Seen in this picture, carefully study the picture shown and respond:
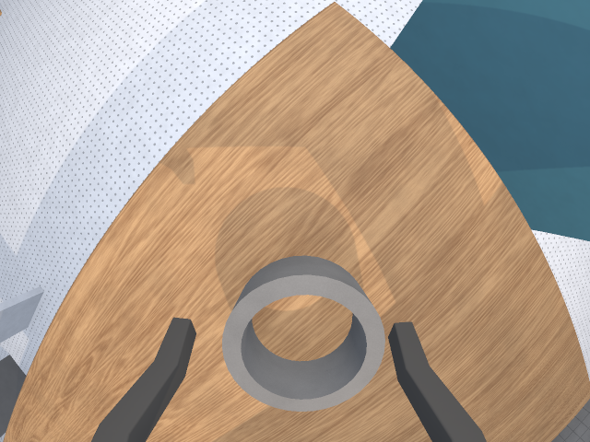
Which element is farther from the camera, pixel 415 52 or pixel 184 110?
pixel 184 110

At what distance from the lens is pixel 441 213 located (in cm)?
20.0

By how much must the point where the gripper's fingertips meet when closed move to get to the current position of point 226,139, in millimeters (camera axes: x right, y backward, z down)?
(-47, -68, -109)

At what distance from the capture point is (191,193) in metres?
0.199

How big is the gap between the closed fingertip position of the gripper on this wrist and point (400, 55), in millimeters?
747

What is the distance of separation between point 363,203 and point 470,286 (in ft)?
0.390

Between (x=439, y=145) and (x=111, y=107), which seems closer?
(x=439, y=145)

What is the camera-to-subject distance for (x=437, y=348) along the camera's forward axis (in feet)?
0.696

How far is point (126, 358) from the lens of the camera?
0.214 metres

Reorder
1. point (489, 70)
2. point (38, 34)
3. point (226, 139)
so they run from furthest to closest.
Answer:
point (38, 34) > point (489, 70) > point (226, 139)

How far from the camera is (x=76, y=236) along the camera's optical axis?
3.113ft

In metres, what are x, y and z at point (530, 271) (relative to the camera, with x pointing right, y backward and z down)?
(0.220, -0.206, 0.047)

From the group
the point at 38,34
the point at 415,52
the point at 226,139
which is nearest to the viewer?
the point at 226,139

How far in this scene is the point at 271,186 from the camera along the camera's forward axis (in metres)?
0.199

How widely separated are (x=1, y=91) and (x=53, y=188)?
793 millimetres

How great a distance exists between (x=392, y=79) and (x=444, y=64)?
1.620 feet

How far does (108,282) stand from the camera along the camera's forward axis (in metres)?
0.206

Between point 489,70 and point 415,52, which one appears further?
point 415,52

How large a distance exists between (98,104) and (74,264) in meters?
0.662

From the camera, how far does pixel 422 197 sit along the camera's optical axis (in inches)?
7.84

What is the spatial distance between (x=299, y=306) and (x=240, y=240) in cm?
6.4

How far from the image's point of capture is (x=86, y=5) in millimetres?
839

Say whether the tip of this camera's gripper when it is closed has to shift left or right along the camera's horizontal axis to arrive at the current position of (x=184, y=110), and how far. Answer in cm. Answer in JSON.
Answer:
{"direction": "left", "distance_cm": 37.9}

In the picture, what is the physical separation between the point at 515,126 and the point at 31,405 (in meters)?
1.001

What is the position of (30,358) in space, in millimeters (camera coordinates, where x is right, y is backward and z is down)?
(-1495, -1022, 780)

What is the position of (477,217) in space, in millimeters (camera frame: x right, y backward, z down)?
(146, -201, -3)
